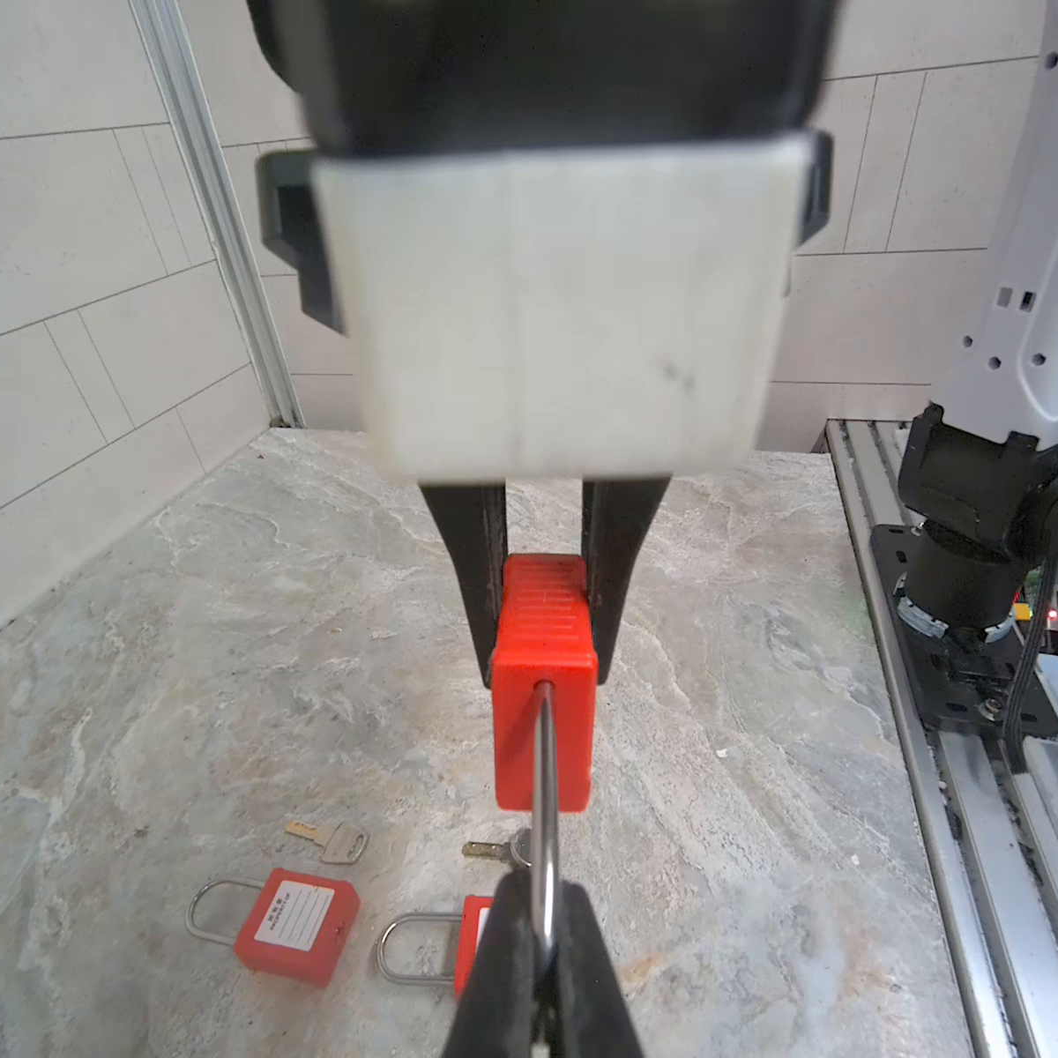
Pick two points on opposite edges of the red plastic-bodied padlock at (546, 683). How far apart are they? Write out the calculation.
Real span ≈ 1.9 cm
Endpoints: (492, 683), (596, 683)
Apparent span = 596 − 492 = 104 px
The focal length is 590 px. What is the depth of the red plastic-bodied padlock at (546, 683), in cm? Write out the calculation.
Distance = focal length × real span / apparent span = 590 × 1.9 / 104 = 10.8 cm
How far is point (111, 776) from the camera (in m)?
0.39
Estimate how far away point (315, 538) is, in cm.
59.4
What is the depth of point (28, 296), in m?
0.56
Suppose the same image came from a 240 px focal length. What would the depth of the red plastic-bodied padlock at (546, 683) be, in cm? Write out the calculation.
Distance = focal length × real span / apparent span = 240 × 1.9 / 104 = 4.4 cm
